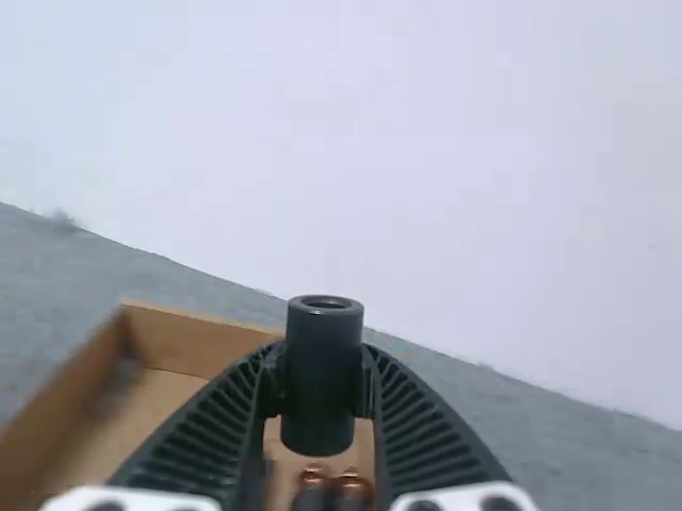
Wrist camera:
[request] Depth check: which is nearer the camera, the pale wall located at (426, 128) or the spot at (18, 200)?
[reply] pale wall located at (426, 128)
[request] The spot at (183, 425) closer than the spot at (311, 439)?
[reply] yes
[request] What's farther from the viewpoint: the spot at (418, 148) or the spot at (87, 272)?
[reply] spot at (87, 272)
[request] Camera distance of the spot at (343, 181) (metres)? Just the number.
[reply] 0.395
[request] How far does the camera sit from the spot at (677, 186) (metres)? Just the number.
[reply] 0.331
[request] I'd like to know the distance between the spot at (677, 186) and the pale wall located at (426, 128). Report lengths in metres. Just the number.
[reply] 0.175
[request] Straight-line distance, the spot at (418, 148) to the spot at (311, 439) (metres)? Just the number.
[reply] 0.292
